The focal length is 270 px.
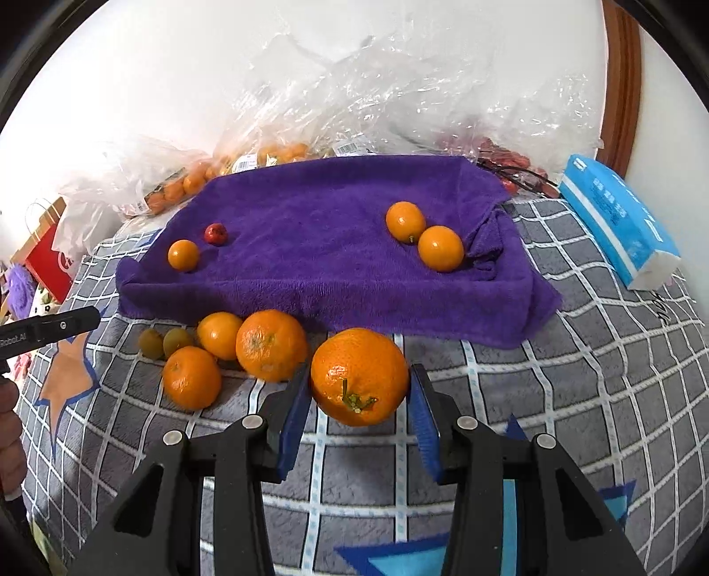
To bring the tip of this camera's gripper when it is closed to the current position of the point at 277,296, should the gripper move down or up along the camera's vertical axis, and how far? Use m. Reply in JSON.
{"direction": "up", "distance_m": 0.040}

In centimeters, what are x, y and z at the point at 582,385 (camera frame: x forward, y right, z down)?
(11.8, 13.4, 5.0)

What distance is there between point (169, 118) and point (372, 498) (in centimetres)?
64.2

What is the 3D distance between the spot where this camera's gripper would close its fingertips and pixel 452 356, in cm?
5.8

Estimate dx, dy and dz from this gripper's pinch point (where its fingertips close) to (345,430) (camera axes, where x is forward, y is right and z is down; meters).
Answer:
(0.004, -0.009, 0.032)

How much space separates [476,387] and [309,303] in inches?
4.24

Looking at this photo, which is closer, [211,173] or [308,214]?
[308,214]

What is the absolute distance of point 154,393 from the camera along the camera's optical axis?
152mm

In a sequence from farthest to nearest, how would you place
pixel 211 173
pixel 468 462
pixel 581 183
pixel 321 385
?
pixel 211 173 → pixel 581 183 → pixel 321 385 → pixel 468 462

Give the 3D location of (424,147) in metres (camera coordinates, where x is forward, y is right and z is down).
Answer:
(0.290, 0.079, -0.189)

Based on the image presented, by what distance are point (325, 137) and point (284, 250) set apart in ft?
0.597

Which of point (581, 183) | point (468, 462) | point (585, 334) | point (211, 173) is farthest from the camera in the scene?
point (211, 173)

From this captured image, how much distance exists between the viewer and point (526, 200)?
249 millimetres

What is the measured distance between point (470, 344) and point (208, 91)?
0.548m

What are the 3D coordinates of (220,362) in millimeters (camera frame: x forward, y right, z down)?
(167, -96, 41)

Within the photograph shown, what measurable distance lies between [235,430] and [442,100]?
0.325 metres

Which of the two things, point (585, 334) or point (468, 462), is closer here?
point (468, 462)

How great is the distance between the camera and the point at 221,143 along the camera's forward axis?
1.115 feet

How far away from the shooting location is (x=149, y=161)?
0.893 ft

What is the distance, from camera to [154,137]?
37.0 cm

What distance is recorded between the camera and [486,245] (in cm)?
17.3

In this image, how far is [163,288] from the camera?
0.173 m

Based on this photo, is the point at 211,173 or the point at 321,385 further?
the point at 211,173

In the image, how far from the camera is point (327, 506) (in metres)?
0.107

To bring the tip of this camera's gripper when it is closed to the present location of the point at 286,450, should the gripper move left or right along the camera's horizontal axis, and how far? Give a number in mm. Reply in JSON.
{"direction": "left", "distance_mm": 23}

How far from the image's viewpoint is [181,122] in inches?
14.17

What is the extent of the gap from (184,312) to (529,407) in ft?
0.797
